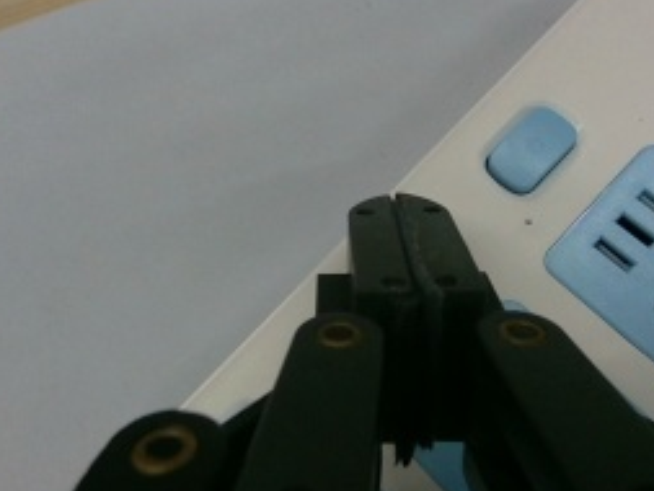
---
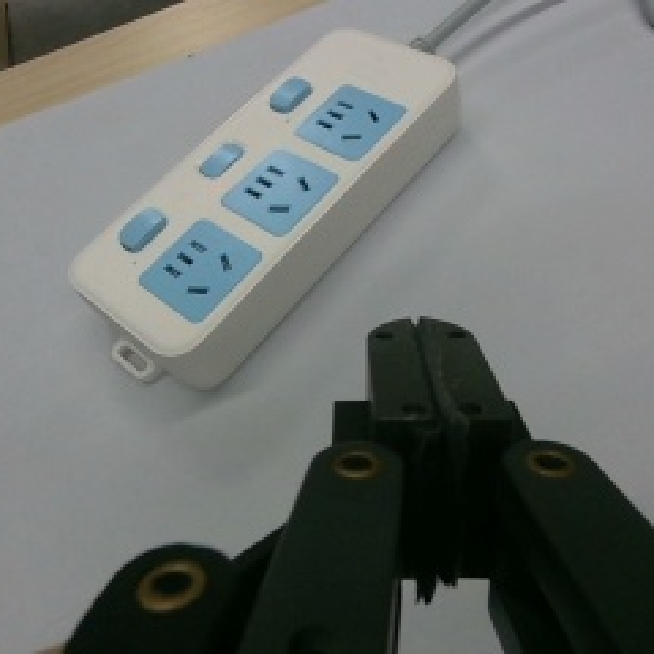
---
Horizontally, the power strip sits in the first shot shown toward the right.
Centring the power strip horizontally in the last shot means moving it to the right.
